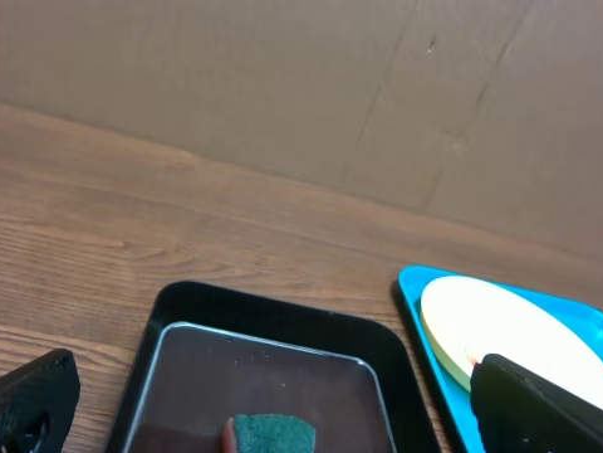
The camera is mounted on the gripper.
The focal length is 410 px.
The left-right offset of the tray near 245,354 with respect to the end effector is 0.9 inches to the left.
In the eye-in-hand camera, the up/down gap between the gripper's aim and the dark sponge is 5.3 inches down.
Laterally, the dark sponge lies away from the gripper tips by 0.1 inches to the left.
